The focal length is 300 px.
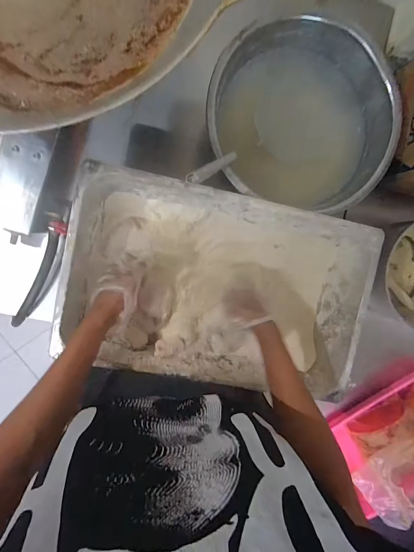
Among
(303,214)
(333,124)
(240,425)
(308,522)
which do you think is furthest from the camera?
(333,124)

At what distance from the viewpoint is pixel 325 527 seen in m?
0.245

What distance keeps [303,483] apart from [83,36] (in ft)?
1.802

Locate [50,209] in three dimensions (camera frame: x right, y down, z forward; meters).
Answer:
(-0.312, -0.133, 0.601)

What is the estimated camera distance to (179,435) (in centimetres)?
33.3

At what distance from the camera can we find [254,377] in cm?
55.0

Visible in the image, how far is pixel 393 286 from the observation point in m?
0.687

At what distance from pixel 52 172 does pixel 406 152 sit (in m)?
0.686

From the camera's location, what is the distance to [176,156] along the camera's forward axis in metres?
0.704

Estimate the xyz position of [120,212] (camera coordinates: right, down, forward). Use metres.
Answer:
(-0.176, -0.129, 0.613)

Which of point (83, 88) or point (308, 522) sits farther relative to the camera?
point (83, 88)

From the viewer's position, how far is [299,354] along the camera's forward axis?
655 millimetres

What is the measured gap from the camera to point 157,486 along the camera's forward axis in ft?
0.867

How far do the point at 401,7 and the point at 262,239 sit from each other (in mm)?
595

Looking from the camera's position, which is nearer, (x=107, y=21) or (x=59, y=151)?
(x=107, y=21)

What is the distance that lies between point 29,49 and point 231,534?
1.777 feet

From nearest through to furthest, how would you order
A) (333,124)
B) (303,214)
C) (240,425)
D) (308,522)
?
(308,522) < (240,425) < (303,214) < (333,124)

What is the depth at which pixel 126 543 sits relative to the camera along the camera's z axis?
213 millimetres

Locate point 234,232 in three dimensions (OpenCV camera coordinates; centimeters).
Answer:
(5.8, -9.2, 63.3)

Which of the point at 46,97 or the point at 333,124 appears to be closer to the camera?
the point at 46,97

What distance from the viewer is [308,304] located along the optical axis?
27.00 inches

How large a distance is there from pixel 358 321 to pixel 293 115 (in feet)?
1.359

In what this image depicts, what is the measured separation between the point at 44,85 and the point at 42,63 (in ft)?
0.085
